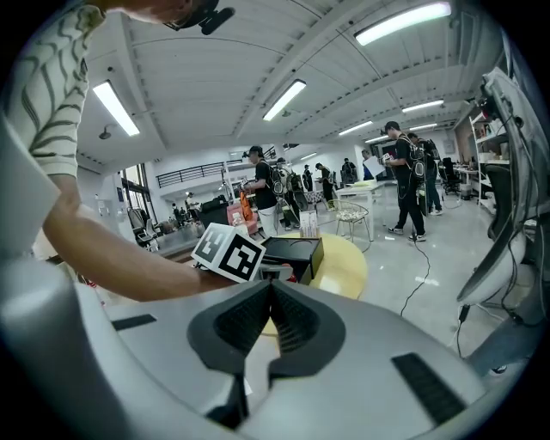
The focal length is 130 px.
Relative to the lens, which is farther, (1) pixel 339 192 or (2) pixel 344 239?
(1) pixel 339 192

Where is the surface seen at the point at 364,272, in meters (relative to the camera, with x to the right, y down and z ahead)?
(0.275, 0.169, 0.333)

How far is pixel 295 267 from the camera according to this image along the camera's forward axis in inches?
15.64

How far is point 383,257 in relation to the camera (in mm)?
1278

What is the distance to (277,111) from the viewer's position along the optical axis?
2.074 m

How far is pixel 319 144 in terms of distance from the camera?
4.449 m

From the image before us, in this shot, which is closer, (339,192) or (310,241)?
(310,241)

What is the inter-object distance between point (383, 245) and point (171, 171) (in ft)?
26.391

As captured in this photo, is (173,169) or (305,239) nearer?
(305,239)

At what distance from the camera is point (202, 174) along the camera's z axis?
17.641 ft

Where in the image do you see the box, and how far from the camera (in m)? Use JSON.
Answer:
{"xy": [292, 252], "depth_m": 0.441}

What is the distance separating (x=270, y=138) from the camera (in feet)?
12.437

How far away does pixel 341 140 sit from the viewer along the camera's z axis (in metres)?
4.157

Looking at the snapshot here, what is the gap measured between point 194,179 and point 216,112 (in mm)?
4160

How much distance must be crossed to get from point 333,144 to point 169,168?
7.452m

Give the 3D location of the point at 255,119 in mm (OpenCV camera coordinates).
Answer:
(-479, -2449, 2788)

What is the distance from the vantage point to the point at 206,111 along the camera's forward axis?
195.9 centimetres

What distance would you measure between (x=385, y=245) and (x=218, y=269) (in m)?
2.105
